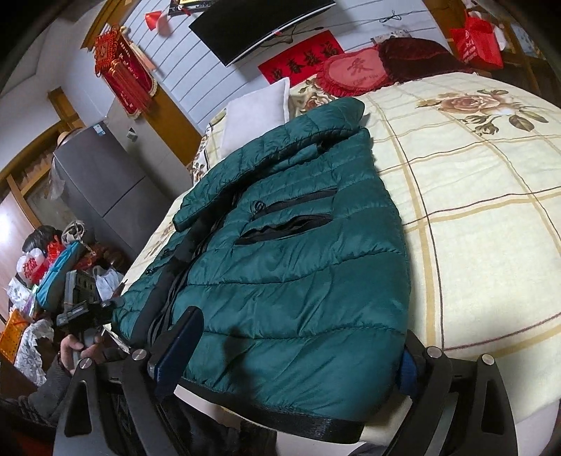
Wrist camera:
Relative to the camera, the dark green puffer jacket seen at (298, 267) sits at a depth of 14 centimetres.
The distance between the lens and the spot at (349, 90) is 82 centimetres.
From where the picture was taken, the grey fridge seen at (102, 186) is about 105 centimetres away.
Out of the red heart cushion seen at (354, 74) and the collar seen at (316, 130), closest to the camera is the collar.
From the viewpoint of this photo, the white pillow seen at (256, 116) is 86 centimetres away.
